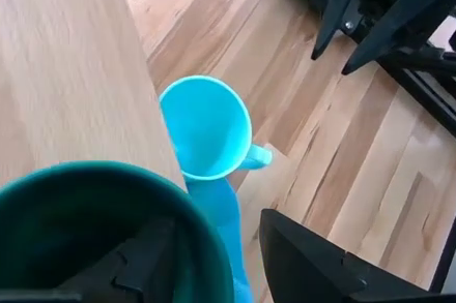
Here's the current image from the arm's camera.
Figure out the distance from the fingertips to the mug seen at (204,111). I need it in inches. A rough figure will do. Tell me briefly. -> Around 8 in to the mug seen at (204,111).
